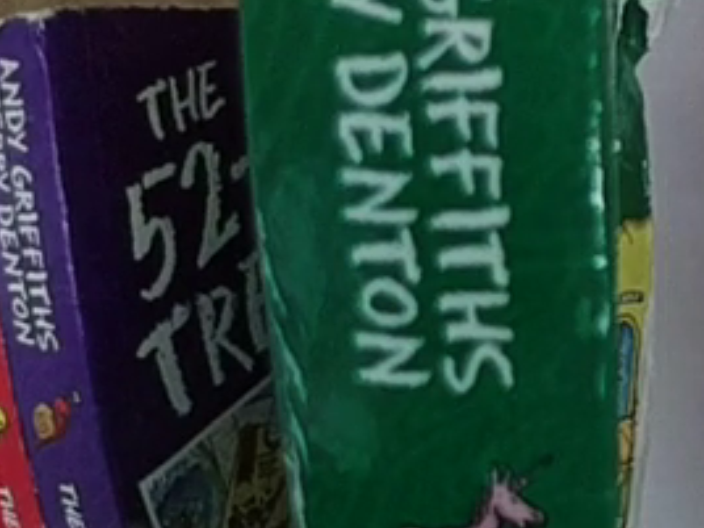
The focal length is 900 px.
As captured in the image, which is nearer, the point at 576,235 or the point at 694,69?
the point at 576,235

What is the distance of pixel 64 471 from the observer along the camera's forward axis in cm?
12.6

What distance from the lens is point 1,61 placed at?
11.4 centimetres

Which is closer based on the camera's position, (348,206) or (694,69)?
(348,206)

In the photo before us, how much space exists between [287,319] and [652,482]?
413mm

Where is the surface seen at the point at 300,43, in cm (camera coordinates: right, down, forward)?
(-0.3, -1.4, 5.5)

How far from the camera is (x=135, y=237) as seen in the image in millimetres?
124

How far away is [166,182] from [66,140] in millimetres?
19

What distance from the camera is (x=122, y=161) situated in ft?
0.397

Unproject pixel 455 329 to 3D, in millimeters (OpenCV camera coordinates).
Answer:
(6, 4, 56)

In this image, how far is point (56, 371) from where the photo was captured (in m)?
0.122

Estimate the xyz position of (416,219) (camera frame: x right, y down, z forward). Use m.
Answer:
(0.004, -0.003, 0.055)

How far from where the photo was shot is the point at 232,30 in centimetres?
13.6

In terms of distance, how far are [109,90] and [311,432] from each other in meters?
0.075

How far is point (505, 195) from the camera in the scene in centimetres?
5.4

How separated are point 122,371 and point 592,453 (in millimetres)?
82

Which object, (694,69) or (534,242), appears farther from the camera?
(694,69)

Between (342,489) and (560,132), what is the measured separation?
0.090ft

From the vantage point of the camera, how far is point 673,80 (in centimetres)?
38.1

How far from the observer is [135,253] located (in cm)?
12.4
